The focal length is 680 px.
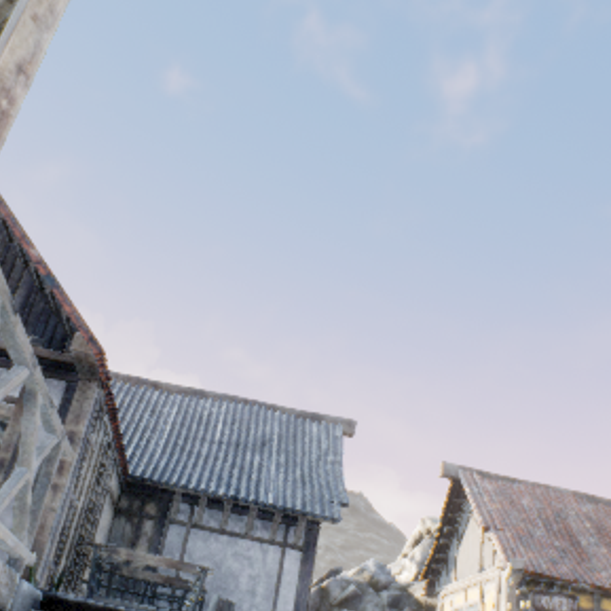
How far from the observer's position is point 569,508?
16.8 metres

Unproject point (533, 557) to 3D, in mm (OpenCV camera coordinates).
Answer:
(4793, 5439, 14415)

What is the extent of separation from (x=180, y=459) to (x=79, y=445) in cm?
531

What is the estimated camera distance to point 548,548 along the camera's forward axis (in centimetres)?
1501

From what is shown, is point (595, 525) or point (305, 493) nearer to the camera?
point (305, 493)

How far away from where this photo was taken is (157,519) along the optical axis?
1316 centimetres

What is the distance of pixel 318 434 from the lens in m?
15.9

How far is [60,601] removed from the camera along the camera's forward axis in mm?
5600

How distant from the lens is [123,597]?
1104 centimetres

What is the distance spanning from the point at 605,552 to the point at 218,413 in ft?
30.2

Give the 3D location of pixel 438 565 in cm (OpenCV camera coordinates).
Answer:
(348, 703, 1782)

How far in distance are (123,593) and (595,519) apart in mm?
11724

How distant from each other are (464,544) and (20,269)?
1283 centimetres

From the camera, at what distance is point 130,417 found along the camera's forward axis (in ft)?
48.0

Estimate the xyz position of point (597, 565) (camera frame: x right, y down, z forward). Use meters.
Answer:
(6.20, 5.68, 14.65)

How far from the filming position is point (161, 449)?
13721mm

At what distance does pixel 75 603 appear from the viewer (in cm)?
561

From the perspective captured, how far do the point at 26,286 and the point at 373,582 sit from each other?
18.6 meters

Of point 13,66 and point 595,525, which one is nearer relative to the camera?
point 13,66

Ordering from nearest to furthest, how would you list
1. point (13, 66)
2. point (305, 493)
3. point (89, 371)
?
point (13, 66)
point (89, 371)
point (305, 493)

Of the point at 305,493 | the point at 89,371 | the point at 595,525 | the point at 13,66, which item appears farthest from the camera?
the point at 595,525

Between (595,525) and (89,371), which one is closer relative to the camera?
(89,371)

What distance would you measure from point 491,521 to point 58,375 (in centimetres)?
1066
